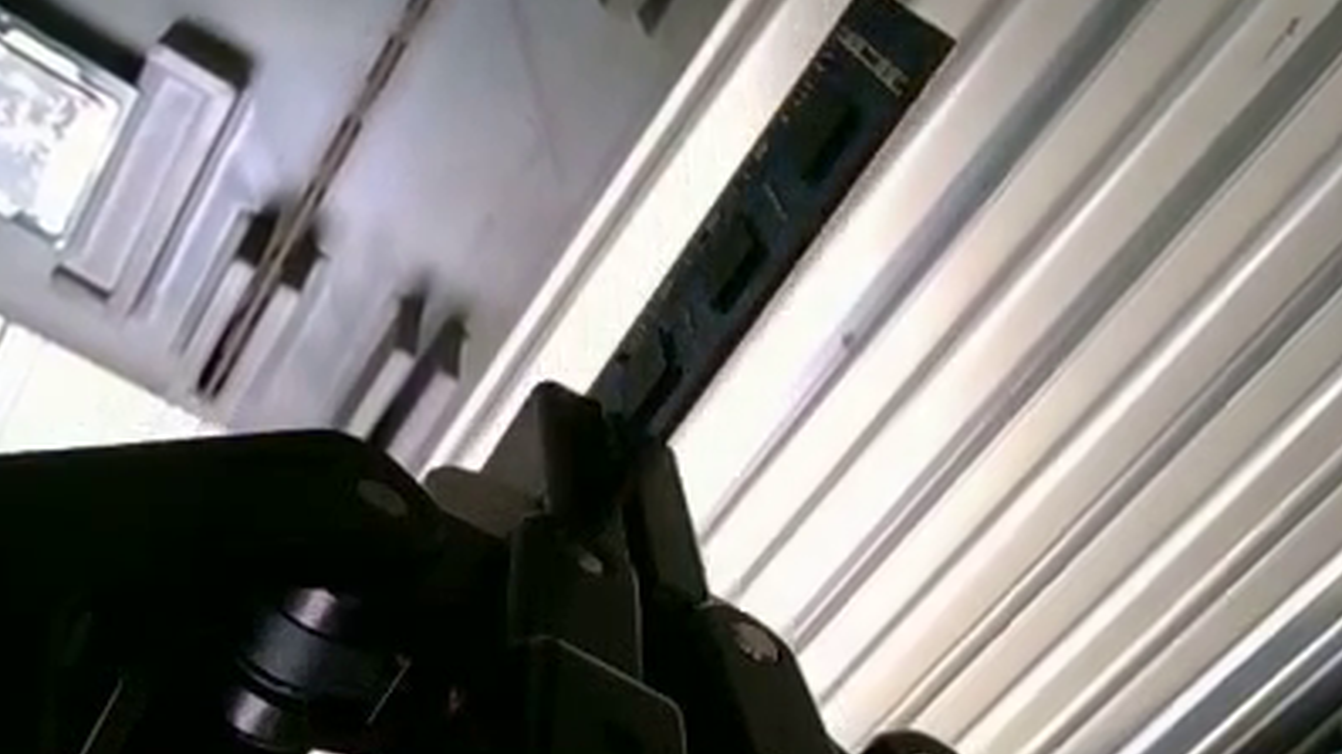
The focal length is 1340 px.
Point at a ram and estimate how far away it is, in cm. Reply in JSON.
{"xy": [769, 224], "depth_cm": 13.9}
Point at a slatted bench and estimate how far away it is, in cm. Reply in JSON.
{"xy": [1201, 295], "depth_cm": 29.2}
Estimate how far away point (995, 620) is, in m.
0.337
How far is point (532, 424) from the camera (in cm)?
14.7
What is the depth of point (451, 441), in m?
0.307
